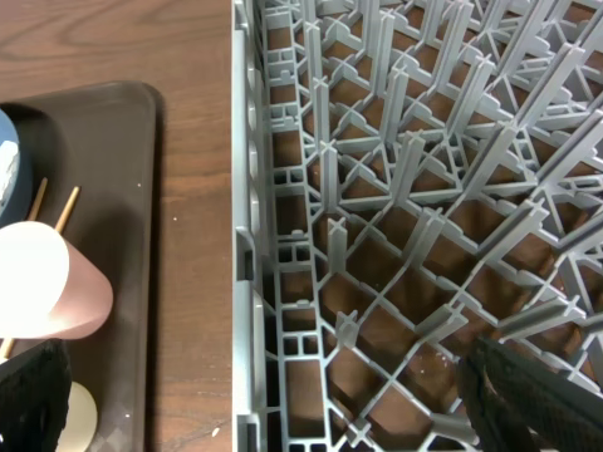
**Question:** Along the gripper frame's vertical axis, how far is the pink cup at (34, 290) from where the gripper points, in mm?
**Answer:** down 72

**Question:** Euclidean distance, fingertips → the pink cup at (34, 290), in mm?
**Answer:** 211

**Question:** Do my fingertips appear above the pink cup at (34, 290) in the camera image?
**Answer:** no

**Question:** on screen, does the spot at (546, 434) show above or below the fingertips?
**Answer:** below

